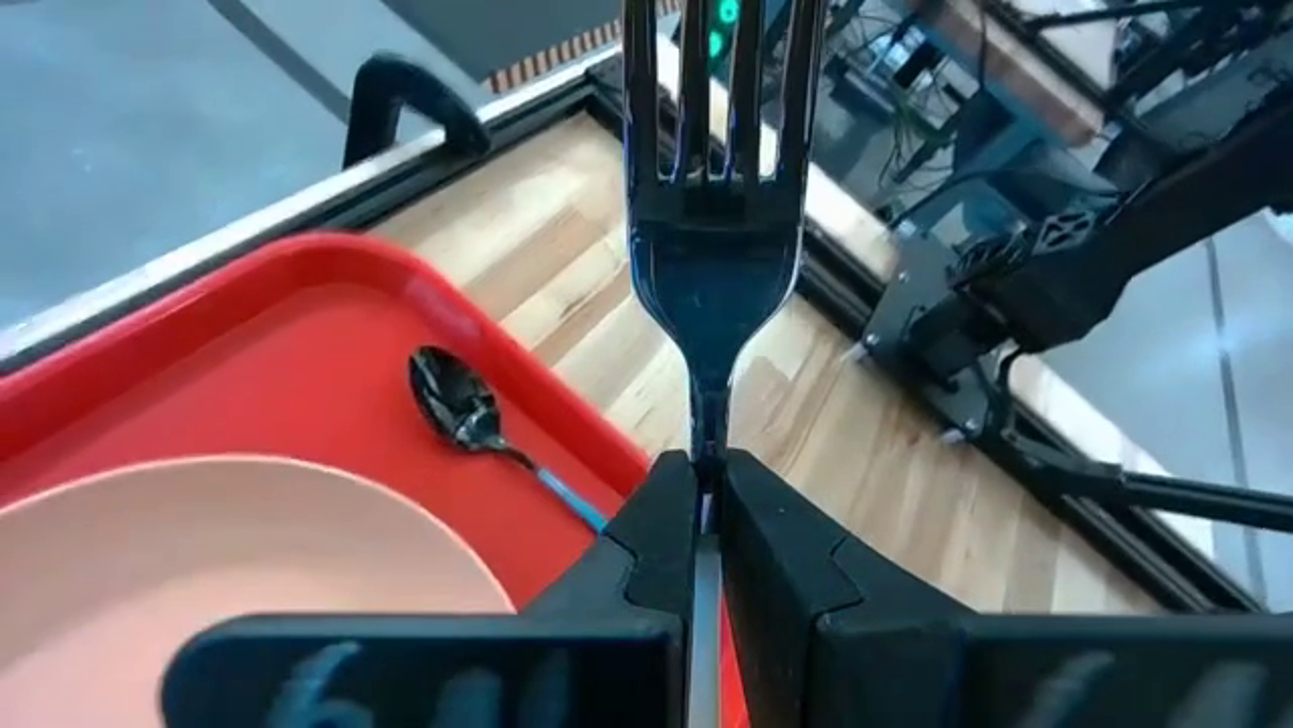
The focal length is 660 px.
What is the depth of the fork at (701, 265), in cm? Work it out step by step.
Actual size: about 2.4 cm
Endpoints: (631, 265), (797, 265)
Size in pixels = 797 - 631 = 166 px
Depth = focal length * actual size / size in pixels = 660 * 2.4 / 166 = 9.5 cm
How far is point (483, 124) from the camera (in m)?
0.45
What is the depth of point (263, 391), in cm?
32.7
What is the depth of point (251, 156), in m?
1.38
